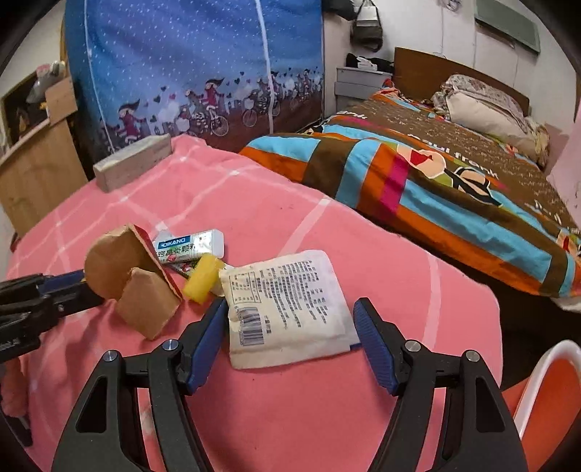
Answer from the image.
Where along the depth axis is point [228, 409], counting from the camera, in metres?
0.079
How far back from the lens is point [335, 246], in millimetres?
150
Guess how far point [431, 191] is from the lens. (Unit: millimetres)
350
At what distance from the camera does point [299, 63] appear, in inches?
39.9
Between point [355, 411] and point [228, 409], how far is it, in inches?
2.3
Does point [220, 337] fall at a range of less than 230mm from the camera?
Yes
